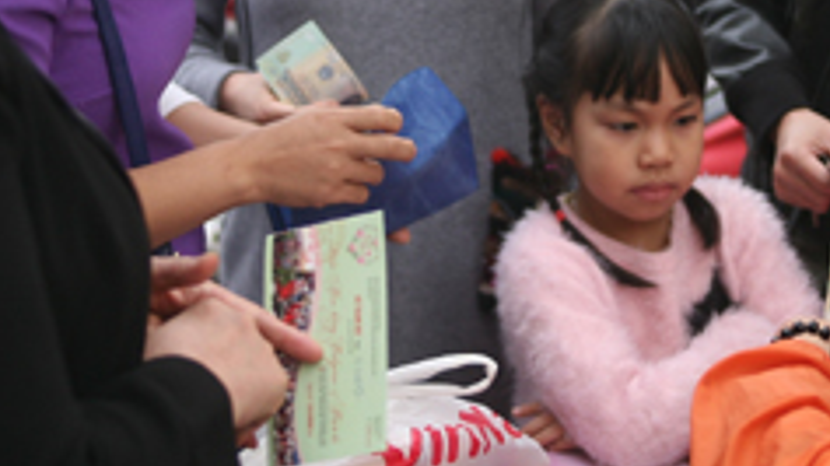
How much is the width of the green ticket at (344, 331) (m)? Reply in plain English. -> Roughly 0.10 meters.
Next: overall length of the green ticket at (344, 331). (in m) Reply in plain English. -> 0.19 meters end to end.
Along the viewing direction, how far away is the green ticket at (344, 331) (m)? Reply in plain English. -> It's 1.60 meters away.
